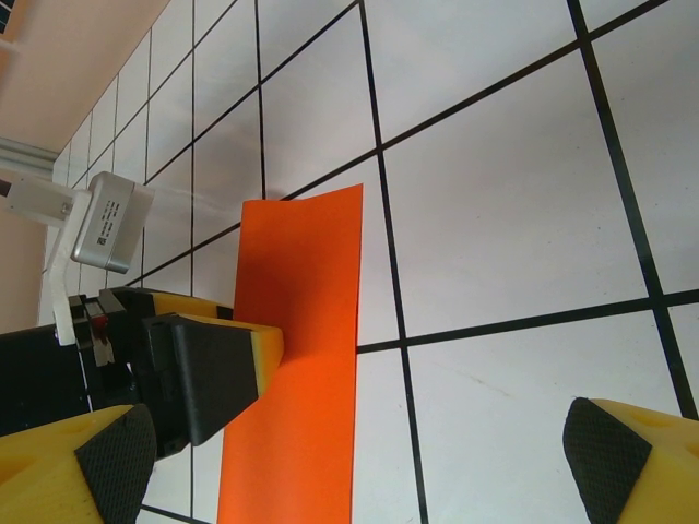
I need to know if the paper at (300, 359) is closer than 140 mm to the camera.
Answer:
No
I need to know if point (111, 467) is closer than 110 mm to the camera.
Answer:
Yes
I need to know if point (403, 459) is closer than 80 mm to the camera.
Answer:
No
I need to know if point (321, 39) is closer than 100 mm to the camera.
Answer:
No
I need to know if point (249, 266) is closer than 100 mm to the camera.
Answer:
No
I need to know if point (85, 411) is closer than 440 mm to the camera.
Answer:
Yes
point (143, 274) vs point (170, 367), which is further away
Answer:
Point (143, 274)
